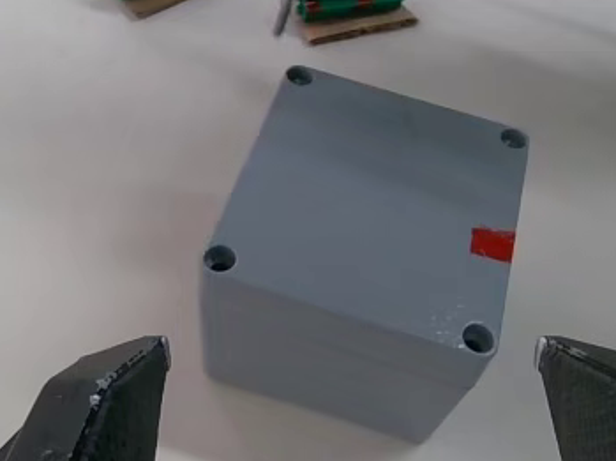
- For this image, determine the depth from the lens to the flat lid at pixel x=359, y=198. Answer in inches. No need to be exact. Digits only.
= 7
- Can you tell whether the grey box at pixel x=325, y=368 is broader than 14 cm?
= no
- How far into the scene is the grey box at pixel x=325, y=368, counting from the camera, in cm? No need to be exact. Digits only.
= 18
